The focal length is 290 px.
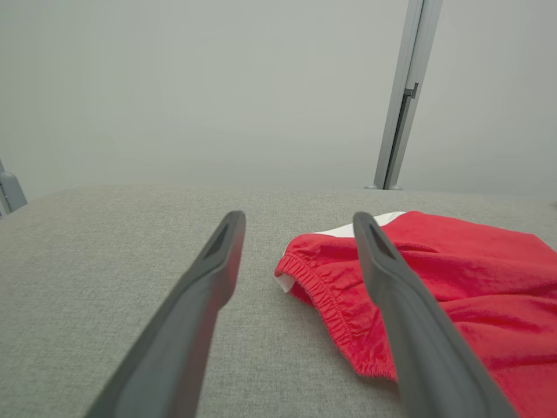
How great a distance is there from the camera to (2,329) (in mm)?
227

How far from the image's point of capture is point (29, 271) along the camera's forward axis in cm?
28.5

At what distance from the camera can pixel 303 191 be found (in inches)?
17.17

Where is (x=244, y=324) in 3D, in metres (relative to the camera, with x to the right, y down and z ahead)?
(-0.026, 0.089, 0.225)

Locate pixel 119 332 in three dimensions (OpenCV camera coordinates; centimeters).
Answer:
(-11.7, 9.2, 22.3)

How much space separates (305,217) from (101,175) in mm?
672

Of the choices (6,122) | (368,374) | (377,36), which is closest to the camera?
(368,374)

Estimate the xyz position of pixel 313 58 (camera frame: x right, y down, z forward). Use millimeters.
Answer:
(77, -331, 610)

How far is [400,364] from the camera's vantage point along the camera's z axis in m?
0.064

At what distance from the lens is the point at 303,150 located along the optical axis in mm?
717

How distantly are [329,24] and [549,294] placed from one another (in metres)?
0.601

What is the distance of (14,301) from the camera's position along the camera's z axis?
0.252 metres

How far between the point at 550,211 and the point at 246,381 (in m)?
0.497

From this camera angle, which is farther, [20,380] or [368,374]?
[20,380]

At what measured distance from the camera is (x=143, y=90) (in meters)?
0.674

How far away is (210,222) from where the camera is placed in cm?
35.4

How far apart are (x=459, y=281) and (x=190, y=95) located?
2.159ft

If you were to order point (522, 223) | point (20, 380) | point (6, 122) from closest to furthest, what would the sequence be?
point (20, 380) < point (522, 223) < point (6, 122)

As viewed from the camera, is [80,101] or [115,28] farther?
[80,101]

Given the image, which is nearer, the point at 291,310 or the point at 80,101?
the point at 291,310

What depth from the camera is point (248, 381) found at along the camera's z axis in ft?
0.621

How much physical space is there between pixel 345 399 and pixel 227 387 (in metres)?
0.075

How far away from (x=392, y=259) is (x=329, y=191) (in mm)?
368
